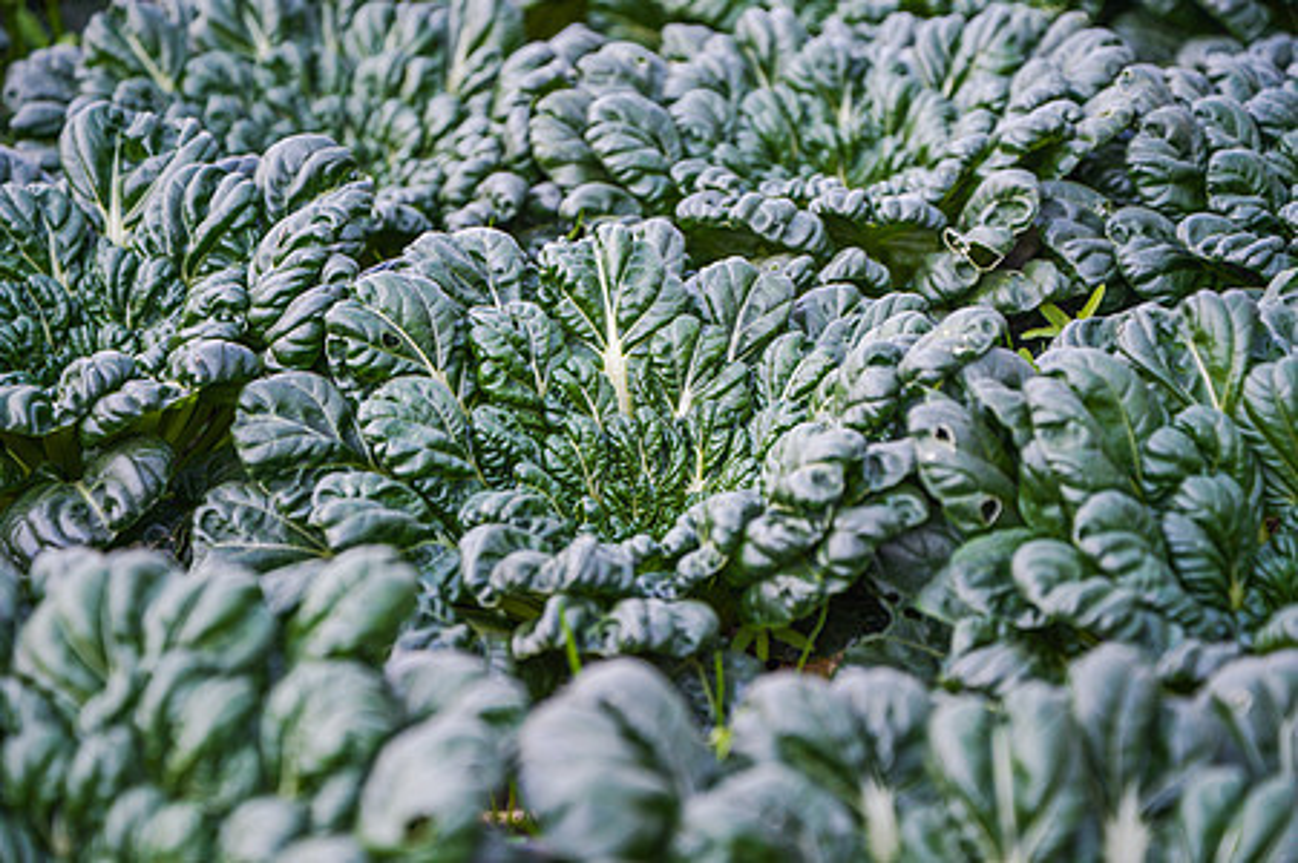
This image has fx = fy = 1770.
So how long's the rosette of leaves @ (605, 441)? approx. 310 mm
